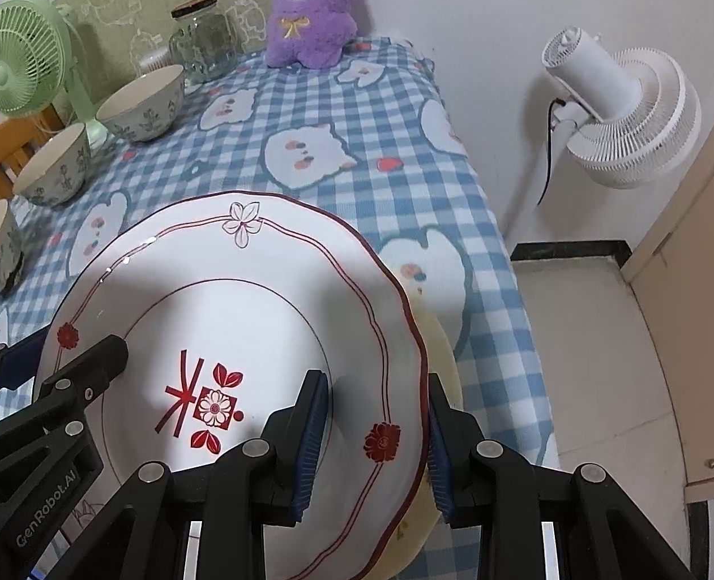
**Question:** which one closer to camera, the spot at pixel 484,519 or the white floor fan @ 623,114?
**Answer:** the spot at pixel 484,519

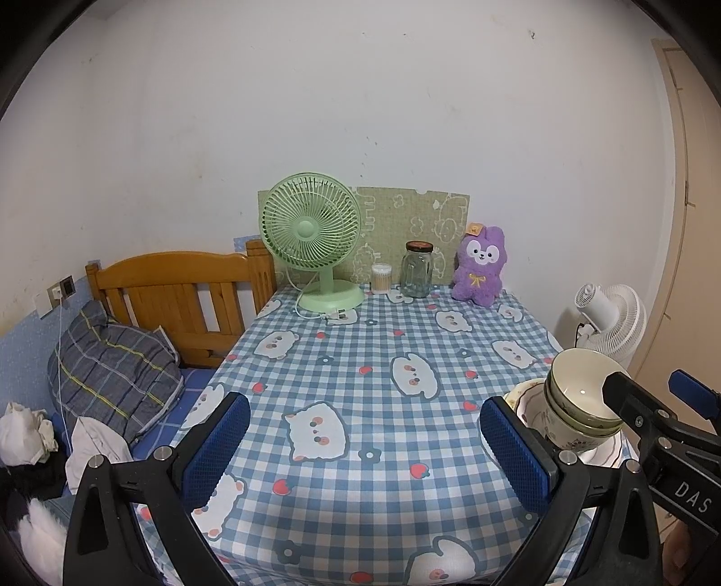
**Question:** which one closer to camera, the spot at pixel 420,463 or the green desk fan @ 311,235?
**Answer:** the spot at pixel 420,463

